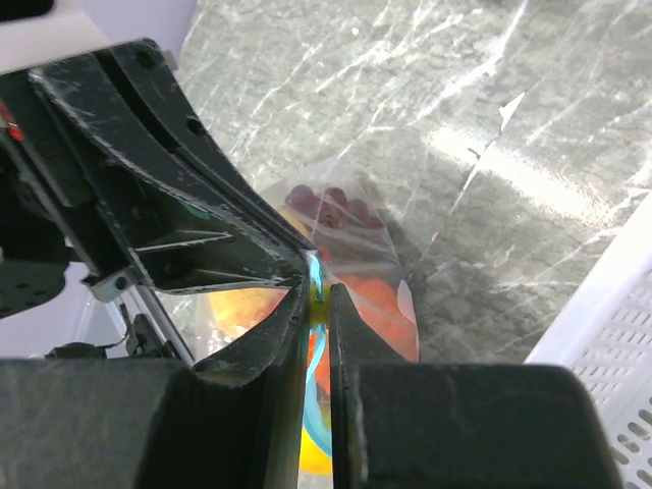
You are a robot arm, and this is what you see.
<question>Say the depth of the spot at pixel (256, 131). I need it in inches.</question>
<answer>approx. 18.4 inches</answer>
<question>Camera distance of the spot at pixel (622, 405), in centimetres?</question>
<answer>approx. 22.6 centimetres</answer>
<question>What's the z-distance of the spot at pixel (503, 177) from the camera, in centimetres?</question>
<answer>approx. 28.3 centimetres</answer>
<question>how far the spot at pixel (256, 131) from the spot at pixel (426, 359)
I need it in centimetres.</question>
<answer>approx. 31.4 centimetres</answer>
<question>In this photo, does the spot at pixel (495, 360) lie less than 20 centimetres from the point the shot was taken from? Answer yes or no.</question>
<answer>no</answer>
